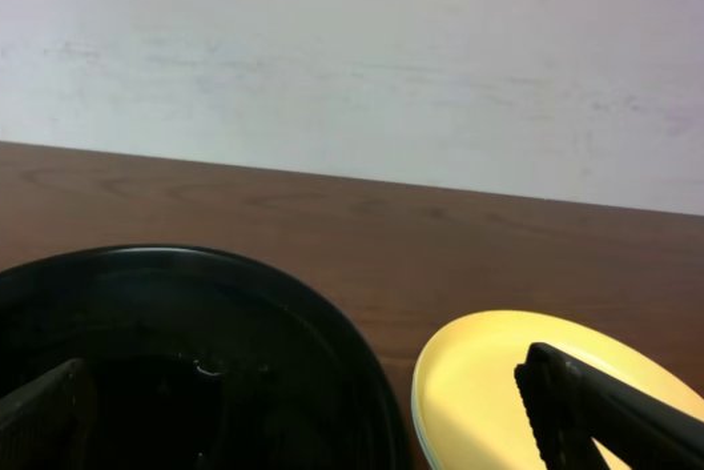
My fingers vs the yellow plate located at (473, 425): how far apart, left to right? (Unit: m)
right: 0.112
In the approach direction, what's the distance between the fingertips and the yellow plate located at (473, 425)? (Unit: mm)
125
